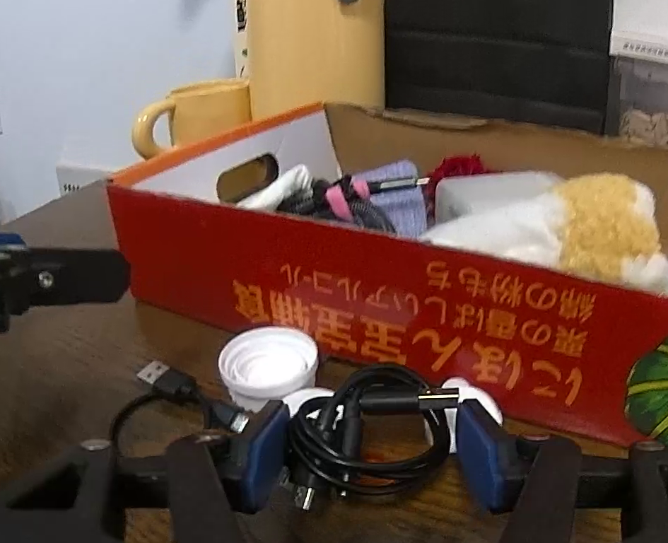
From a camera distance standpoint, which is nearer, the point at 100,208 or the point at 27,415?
the point at 27,415

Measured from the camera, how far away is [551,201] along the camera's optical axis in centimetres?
19.5

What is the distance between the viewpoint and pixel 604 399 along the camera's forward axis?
16.6 centimetres

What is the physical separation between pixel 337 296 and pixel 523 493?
0.140 m

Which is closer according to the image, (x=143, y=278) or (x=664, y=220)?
(x=143, y=278)

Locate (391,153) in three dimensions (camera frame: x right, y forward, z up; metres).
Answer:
(0.046, 0.414, 0.095)

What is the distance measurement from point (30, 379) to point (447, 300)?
203 millimetres

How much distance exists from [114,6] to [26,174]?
26.36 inches

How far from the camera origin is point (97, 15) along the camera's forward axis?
934mm

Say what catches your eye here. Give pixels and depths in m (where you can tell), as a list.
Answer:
- loose black USB cable (168, 386)
- purple pouch (401, 195): 0.297 m
- white plug adapter (487, 401)
- white-and-yellow plush toy (585, 223): 0.184 m
- white ribbed plastic cap (268, 363): 0.214 m

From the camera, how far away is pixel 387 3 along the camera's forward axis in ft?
1.781

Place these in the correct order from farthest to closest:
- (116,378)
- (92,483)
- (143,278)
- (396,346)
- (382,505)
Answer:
(143,278) → (116,378) → (396,346) → (382,505) → (92,483)

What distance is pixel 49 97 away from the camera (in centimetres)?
112.8

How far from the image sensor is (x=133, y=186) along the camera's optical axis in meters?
0.273

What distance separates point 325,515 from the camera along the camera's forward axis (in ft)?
0.528

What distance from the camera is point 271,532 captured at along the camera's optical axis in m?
0.154

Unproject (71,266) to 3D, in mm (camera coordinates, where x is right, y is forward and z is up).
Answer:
(-82, 150, 2)

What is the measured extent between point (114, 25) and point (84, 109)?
23.4cm
